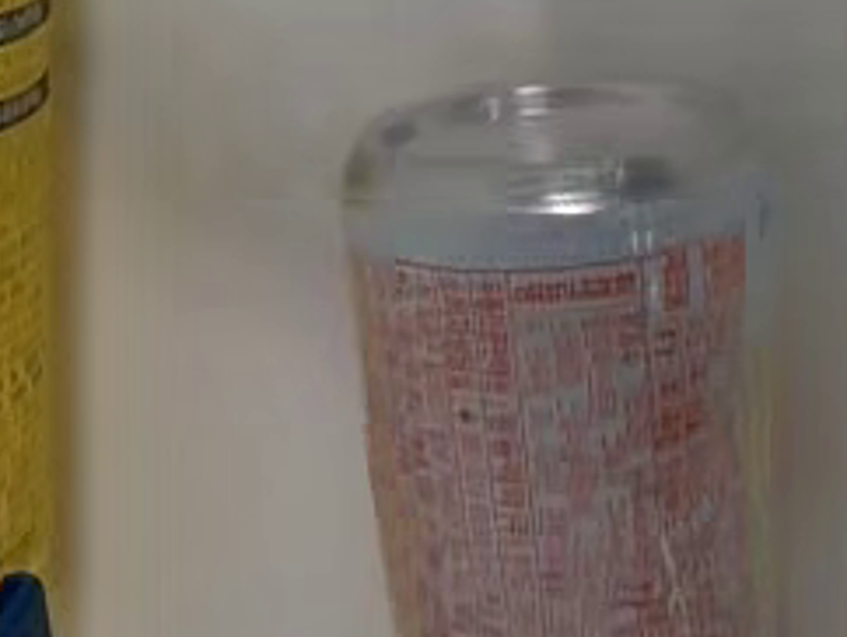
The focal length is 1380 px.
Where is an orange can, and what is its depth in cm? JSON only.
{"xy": [565, 358], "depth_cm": 14.9}
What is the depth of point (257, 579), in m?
0.255
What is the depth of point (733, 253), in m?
0.155
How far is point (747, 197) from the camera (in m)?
0.157
